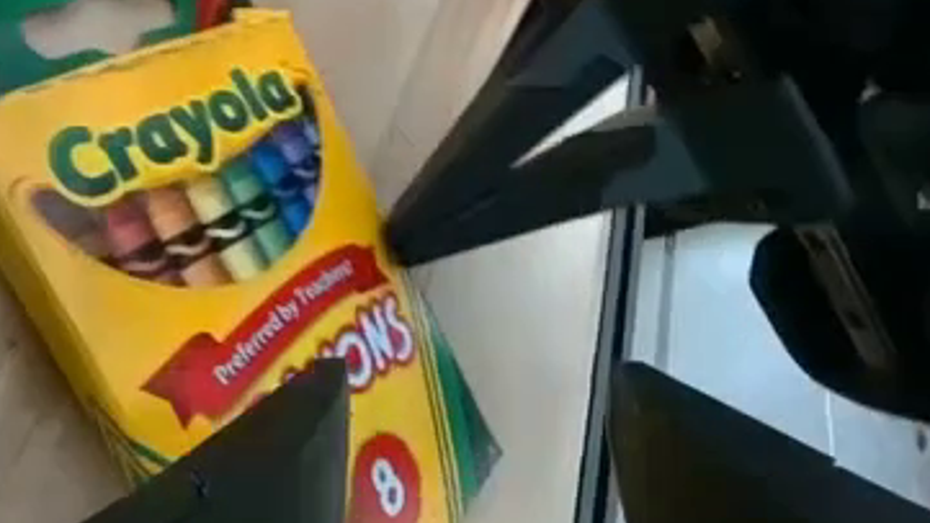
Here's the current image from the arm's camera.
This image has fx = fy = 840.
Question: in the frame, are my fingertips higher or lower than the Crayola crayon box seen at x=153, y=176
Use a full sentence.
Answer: In the frame, the fingertips appear lower than the Crayola crayon box seen at x=153, y=176.

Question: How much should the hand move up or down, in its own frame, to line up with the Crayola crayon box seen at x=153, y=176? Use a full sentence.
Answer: The up/down move of the end effector in its own frame that lines it up with the Crayola crayon box seen at x=153, y=176 is 0.024 metres up.

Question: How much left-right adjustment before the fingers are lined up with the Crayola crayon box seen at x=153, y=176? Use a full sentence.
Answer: Taken left-right from the claw, the Crayola crayon box seen at x=153, y=176 is located 0.046 metres left.

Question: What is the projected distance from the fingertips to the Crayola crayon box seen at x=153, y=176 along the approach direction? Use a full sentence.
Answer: The forward distance from the fingertips along the approach axis to the Crayola crayon box seen at x=153, y=176 is 0.018 metres.

